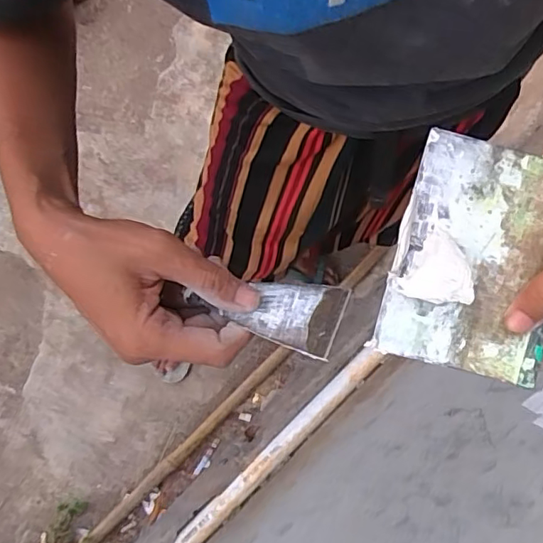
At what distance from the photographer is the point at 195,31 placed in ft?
4.752

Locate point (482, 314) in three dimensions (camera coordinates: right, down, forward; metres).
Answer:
(0.112, 0.023, 0.283)

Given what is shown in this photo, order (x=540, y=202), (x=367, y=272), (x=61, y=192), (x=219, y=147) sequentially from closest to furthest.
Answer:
(x=540, y=202) → (x=61, y=192) → (x=219, y=147) → (x=367, y=272)

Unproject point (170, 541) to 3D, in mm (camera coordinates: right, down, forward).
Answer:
(-202, 539, 1124)

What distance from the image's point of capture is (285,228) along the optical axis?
724 millimetres

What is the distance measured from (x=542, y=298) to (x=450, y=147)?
0.289ft

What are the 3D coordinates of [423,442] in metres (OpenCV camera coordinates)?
(0.164, 0.183, 0.583)

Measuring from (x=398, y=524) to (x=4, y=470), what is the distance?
40.80 inches

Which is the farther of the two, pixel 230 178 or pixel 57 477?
pixel 57 477

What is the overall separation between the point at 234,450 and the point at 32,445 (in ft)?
1.472

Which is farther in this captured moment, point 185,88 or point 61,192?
point 185,88

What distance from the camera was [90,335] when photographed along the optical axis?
1.294 meters

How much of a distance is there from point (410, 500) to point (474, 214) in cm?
32.0

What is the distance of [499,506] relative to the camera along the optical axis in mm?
363

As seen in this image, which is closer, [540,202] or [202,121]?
[540,202]

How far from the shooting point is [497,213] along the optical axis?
274 mm

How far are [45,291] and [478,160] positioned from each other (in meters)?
1.219

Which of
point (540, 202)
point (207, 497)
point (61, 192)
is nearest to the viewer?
point (540, 202)

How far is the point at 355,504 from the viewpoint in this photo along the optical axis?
60.4 cm

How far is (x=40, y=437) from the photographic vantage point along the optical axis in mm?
1233

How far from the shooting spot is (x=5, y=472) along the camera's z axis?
1.218 meters

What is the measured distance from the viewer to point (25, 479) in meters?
1.210

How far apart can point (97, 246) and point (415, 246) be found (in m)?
0.165
